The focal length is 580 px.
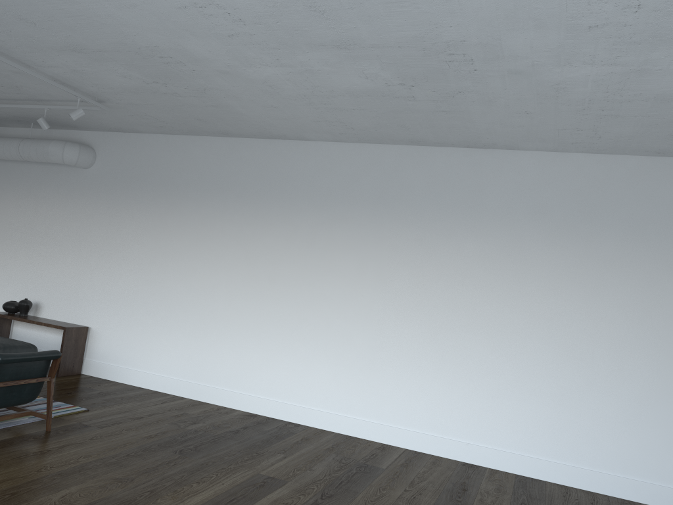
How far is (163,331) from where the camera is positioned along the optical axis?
7.25 metres

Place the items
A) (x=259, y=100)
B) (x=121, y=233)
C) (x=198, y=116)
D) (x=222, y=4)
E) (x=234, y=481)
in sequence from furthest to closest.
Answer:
(x=121, y=233), (x=198, y=116), (x=259, y=100), (x=234, y=481), (x=222, y=4)

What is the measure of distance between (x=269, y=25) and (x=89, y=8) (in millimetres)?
1261

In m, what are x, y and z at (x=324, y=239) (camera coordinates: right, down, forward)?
(-0.14, -0.15, 6.65)

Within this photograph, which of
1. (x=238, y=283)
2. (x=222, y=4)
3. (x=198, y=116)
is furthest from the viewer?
(x=238, y=283)

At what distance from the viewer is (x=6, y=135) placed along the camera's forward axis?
8.51m

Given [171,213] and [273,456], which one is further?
[171,213]

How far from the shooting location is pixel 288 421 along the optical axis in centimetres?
655

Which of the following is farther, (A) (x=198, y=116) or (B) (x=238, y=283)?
(B) (x=238, y=283)

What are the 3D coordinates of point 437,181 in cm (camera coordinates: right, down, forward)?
(109, -76, 628)

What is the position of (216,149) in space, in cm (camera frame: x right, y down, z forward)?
(-150, -128, 726)

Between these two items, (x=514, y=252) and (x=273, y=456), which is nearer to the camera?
(x=273, y=456)

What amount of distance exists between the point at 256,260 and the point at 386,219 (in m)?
1.64

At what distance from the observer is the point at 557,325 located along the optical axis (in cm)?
572

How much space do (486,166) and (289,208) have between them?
2.27 m

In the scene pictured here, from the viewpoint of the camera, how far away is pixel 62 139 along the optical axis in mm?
8136

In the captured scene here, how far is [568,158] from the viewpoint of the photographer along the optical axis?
585 cm

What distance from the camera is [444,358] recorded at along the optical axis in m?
6.06

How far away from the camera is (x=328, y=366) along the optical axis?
647 cm

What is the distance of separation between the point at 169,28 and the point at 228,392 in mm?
4218

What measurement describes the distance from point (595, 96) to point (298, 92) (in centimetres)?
241

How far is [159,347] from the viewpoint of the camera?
7249 mm

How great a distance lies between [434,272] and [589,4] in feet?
11.4
